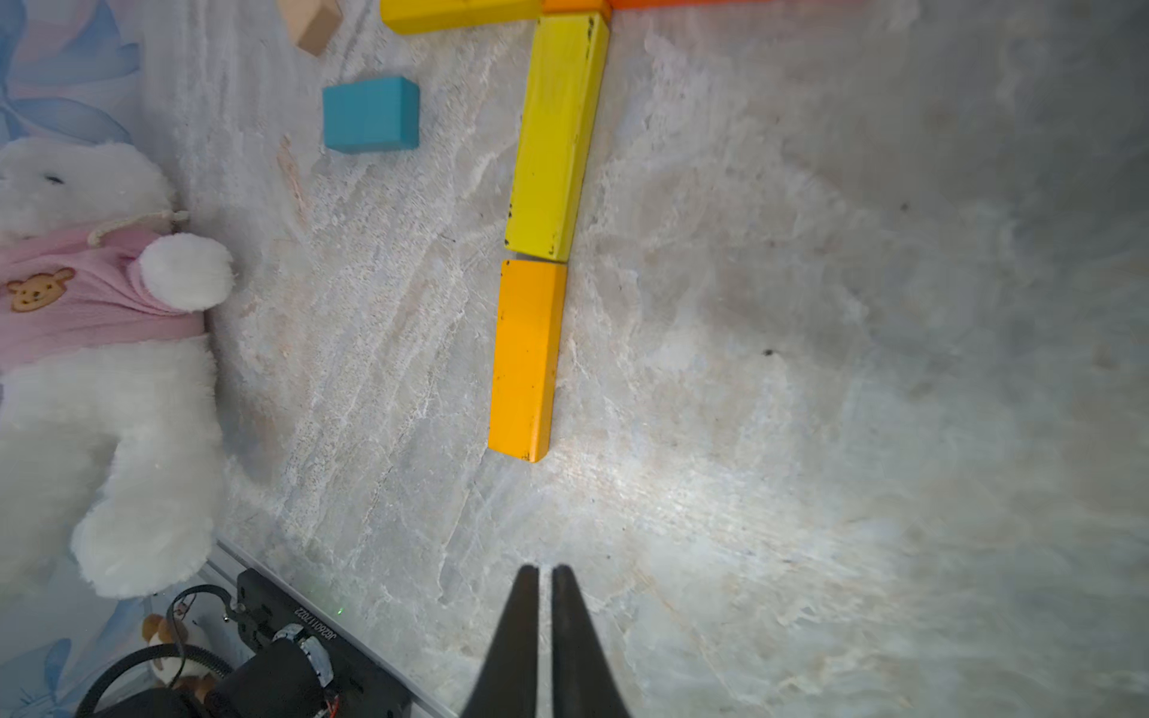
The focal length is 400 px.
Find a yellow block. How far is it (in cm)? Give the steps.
Pixel: (568, 55)
Endpoints: (522, 128), (590, 138)
Size in the image = √((590 − 522)² + (138 − 128)²) = 69 px
Real size ≈ 3.1 cm
Depth = focal length × real size ÷ size in the image = 400 × 3.1 ÷ 69 = 18.0 cm
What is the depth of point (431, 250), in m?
0.227
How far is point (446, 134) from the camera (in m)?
0.213
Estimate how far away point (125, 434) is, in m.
0.273
